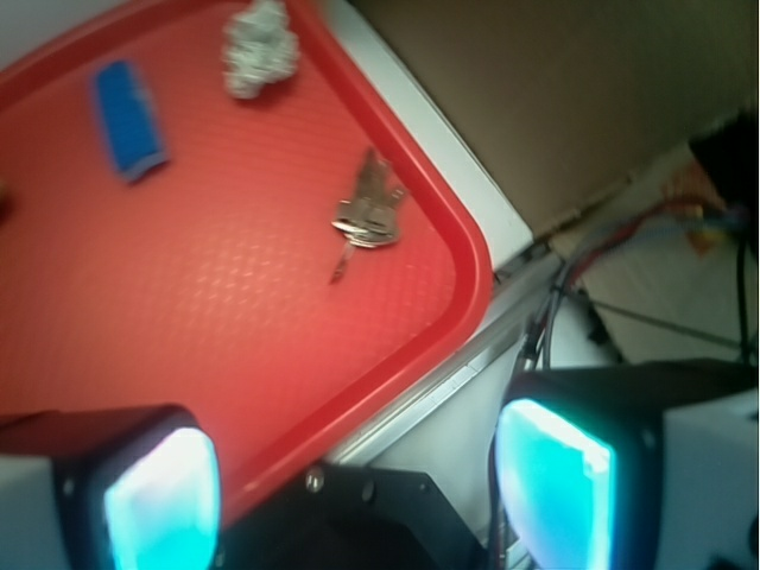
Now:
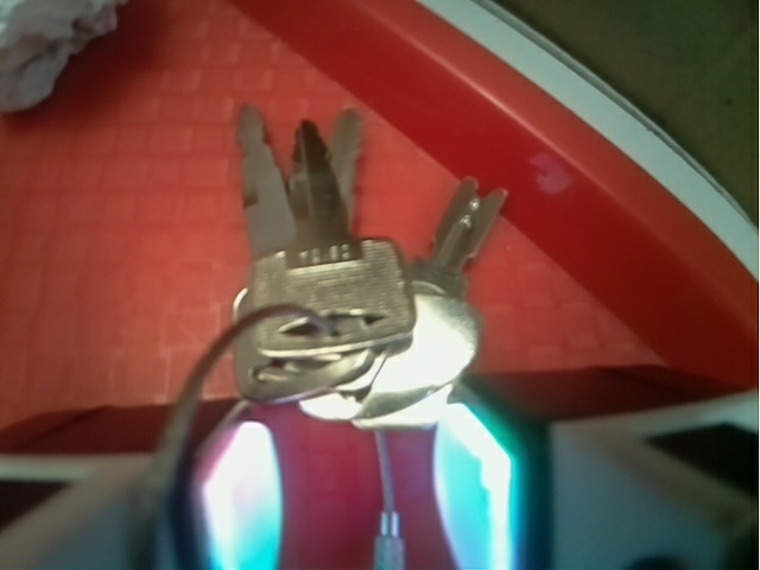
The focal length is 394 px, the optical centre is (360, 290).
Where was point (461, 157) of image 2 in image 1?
[394, 168]
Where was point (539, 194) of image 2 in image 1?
[413, 184]
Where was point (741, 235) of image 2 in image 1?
[505, 217]
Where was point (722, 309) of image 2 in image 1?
[456, 225]
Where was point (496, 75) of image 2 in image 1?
[407, 145]
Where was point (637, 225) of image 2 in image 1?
[436, 197]
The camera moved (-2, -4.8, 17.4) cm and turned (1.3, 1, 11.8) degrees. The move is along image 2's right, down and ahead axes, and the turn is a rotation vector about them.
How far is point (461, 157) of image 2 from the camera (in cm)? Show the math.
Match in image 1: (394, 168)
Lens distortion: small
Without the rotation = (394, 168) rotated by (-1.3, -1, -11.8) degrees = (362, 174)
Parallax in x = 362 - 461 = -99 px
Pixels from centre = 362 - 360 = 2 px
Depth = (focal length * move right - pixels from centre * move ahead) / parallax = (394 * (-2) - 2 * 17.4) / (-99) = (-788 - 34.8) / (-99) = -822.8 / (-99) = 8.3 cm
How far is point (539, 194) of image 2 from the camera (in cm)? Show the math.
Match in image 1: (413, 184)
Lens distortion: small
Without the rotation = (413, 184) rotated by (-1.3, -1, -11.8) degrees = (384, 186)
Parallax in x = 384 - 539 = -155 px
Pixels from centre = 384 - 360 = 24 px
Depth = (focal length * move right - pixels from centre * move ahead) / parallax = (394 * (-2) - 24 * 17.4) / (-155) = (-788 - 417.6) / (-155) = -1205.6 / (-155) = 7.8 cm
